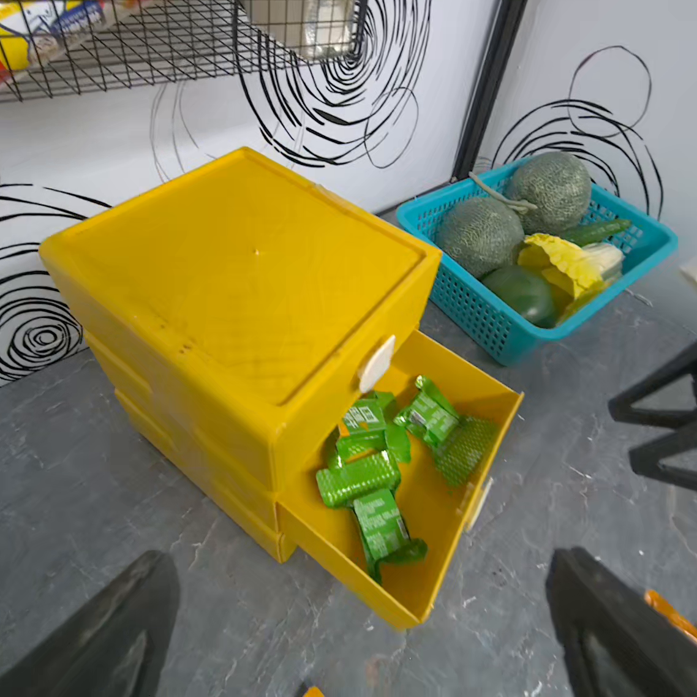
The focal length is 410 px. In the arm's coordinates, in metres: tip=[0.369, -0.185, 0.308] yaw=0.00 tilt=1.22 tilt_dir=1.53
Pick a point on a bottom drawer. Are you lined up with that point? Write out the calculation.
Bottom drawer: at (460, 381)
Spot straight below the gripper: (311, 685)
Gap right in the picture ≈ 0.113 m
Gap up in the picture ≈ 0.194 m
Picture right, in the arm's axes = (cos(yaw), sin(yaw)) = (cos(0.00), sin(0.00)) = (1.000, 0.000)
Picture up, in the arm's axes = (-sin(yaw), cos(yaw)) = (0.000, 1.000)
Move = gap right × picture right + gap up × picture up = 0.113 × (1.000, 0.000) + 0.194 × (0.000, 1.000) = (0.113, 0.194) m
New position = tip + move = (0.369, -0.185) + (0.113, 0.194) = (0.482, 0.009) m
Length of the move = √(0.113² + 0.194²) = 0.225 m
Lined up (within 0.02 m)? 0.225 ≥ 0.02, so no
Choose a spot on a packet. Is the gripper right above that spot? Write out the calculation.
Packet: at (391, 547)
Spot straight below the gripper: (311, 685)
Gap right in the picture ≈ 0.048 m
Gap up in the picture ≈ 0.066 m
Picture right, in the arm's axes = (cos(yaw), sin(yaw)) = (cos(0.00), sin(0.00)) = (1.000, 0.000)
Picture up, in the arm's axes = (-sin(yaw), cos(yaw)) = (0.000, 1.000)
Move = gap right × picture right + gap up × picture up = 0.048 × (1.000, 0.000) + 0.066 × (0.000, 1.000) = (0.048, 0.066) m
New position = tip + move = (0.369, -0.185) + (0.048, 0.066) = (0.417, -0.119) m
Length of the move = √(0.048² + 0.066²) = 0.082 m
Lined up (within 0.02 m)? 0.082 ≥ 0.02, so no
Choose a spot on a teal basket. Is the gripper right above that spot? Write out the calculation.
Teal basket: at (501, 331)
Spot straight below the gripper: (311, 685)
Gap right in the picture ≈ 0.198 m
Gap up in the picture ≈ 0.307 m
Picture right, in the arm's axes = (cos(yaw), sin(yaw)) = (cos(0.00), sin(0.00)) = (1.000, 0.000)
Picture up, in the arm's axes = (-sin(yaw), cos(yaw)) = (0.000, 1.000)
Move = gap right × picture right + gap up × picture up = 0.198 × (1.000, 0.000) + 0.307 × (0.000, 1.000) = (0.198, 0.307) m
New position = tip + move = (0.369, -0.185) + (0.198, 0.307) = (0.567, 0.122) m
Length of the move = √(0.198² + 0.307²) = 0.365 m
Lined up (within 0.02 m)? 0.365 ≥ 0.02, so no
